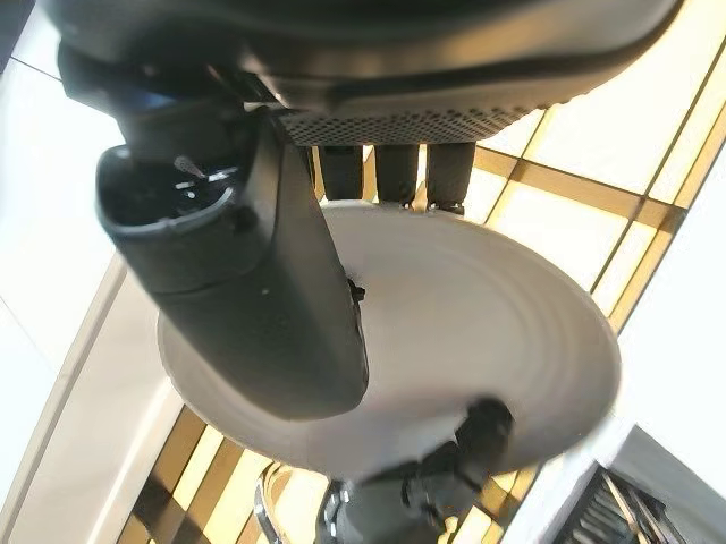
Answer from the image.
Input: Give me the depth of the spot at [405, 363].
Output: 16.5 centimeters from the camera.
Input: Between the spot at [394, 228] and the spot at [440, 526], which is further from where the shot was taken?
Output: The spot at [440, 526], by depth.
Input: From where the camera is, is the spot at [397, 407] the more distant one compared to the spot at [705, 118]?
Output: nope
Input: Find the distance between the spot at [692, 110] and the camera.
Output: 69.1 centimeters.
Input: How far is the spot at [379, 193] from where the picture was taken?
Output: 13.3 centimeters.
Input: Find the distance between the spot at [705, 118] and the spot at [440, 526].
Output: Just about 94.9 centimeters.
